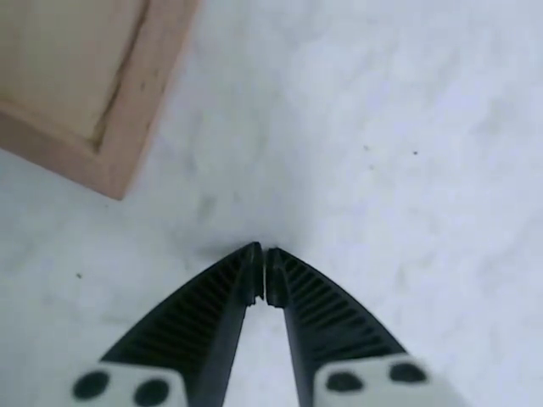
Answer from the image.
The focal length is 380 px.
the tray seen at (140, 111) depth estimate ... 94 millimetres.
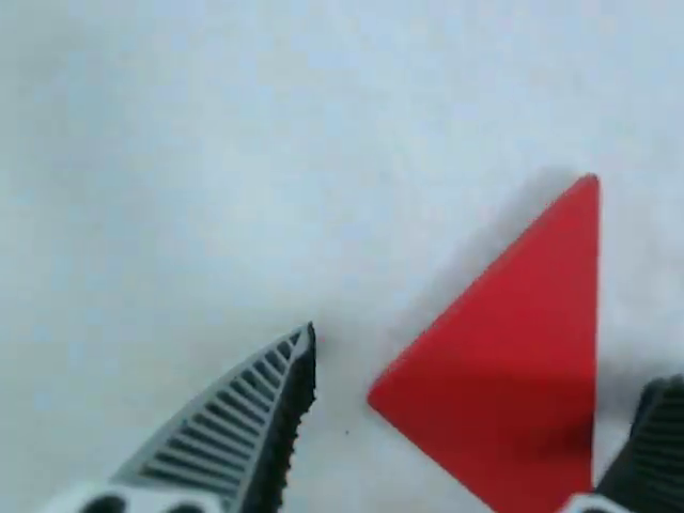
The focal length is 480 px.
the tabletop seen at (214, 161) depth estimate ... 115 millimetres.
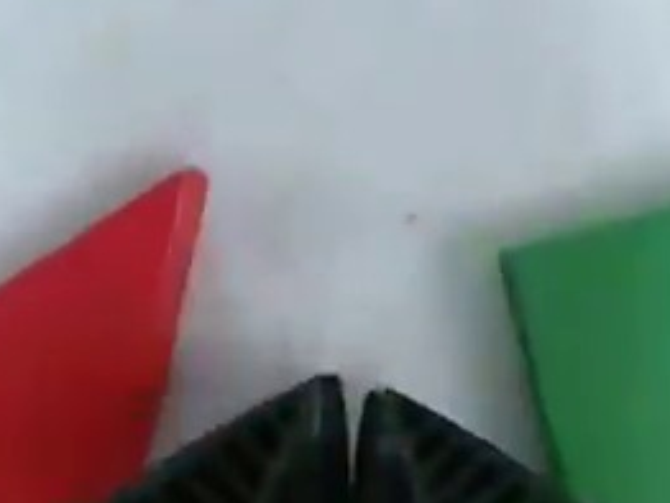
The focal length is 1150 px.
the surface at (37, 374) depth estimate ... 140 millimetres.
